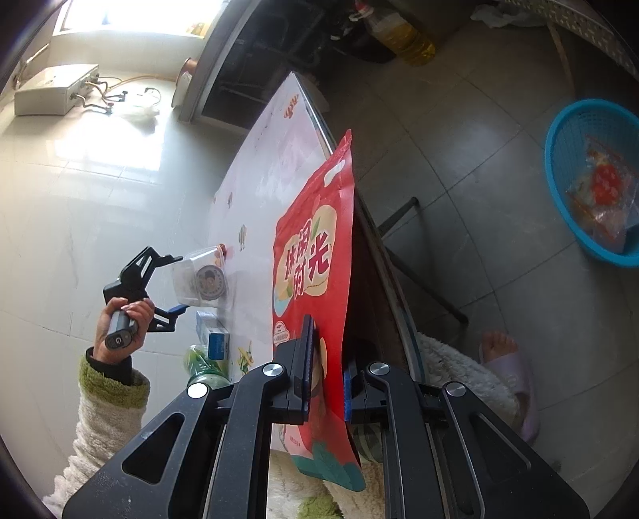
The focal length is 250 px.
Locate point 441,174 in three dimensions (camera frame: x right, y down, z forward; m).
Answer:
(0.328, -0.242, 0.613)

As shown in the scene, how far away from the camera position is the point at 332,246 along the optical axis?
12.3cm

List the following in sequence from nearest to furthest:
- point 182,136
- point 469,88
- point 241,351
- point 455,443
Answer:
1. point 455,443
2. point 241,351
3. point 469,88
4. point 182,136

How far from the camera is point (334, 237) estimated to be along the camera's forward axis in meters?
0.122

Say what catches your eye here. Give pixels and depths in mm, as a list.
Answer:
- red snack bag [316,256]: 135 mm

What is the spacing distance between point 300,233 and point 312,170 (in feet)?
0.333

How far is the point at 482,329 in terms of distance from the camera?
0.465m

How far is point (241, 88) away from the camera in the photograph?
122.9 centimetres

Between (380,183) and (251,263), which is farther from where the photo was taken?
(380,183)

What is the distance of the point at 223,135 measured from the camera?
1.081m

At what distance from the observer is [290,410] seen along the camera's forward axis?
2.64 inches

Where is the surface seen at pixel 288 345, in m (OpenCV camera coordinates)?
(-0.015, 0.037, 0.101)

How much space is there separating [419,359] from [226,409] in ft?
0.320

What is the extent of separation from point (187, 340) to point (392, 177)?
31.66 inches

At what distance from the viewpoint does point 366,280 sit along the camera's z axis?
0.146 m

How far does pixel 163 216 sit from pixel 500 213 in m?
0.994

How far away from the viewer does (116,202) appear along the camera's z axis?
24.07 inches

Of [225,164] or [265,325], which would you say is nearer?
[265,325]
